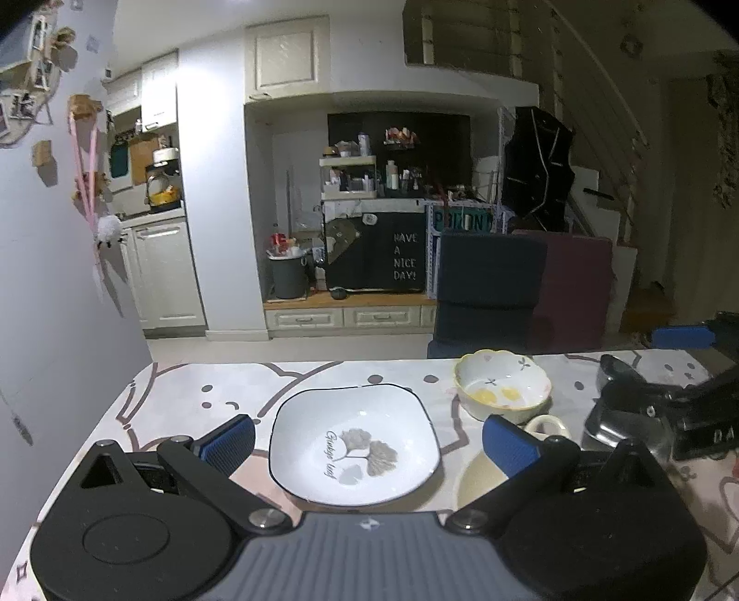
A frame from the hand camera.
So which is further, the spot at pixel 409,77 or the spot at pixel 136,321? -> the spot at pixel 409,77
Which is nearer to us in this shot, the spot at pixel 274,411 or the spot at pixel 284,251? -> the spot at pixel 274,411
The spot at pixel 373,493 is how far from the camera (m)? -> 0.352 m
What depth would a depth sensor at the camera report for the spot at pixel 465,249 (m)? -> 1.081 m
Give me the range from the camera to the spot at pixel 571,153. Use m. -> 1.603 m
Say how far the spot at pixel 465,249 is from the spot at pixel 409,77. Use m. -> 1.146 m
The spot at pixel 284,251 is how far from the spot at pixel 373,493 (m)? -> 1.879 m
